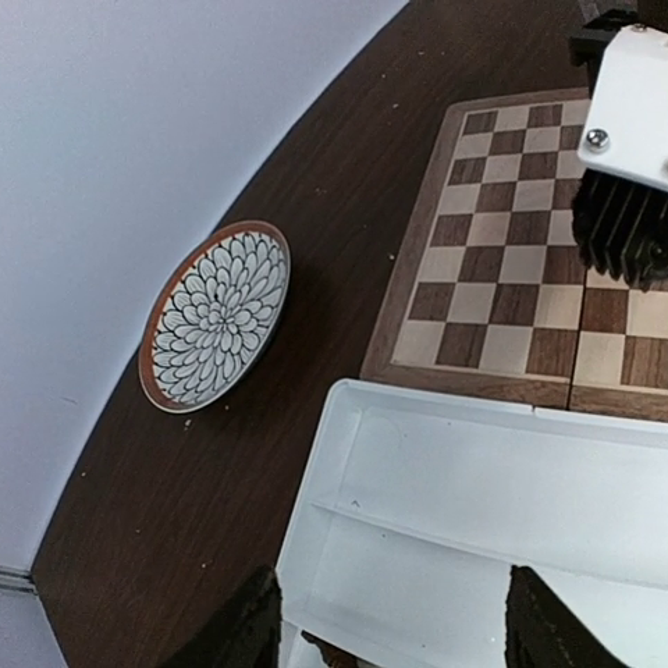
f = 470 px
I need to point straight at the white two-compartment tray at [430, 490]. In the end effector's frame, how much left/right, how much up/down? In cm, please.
right 2.3 centimetres and down 11.3 centimetres
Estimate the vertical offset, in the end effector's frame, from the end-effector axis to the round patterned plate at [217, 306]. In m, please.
down 0.065 metres
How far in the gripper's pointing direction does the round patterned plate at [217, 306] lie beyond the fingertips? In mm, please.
about 375 millimetres
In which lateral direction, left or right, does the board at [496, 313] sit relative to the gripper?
right
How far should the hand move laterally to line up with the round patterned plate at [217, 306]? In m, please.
left 0.183 metres
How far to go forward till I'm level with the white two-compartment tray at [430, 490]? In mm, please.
about 161 millimetres
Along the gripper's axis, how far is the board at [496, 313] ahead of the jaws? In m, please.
about 0.215 metres
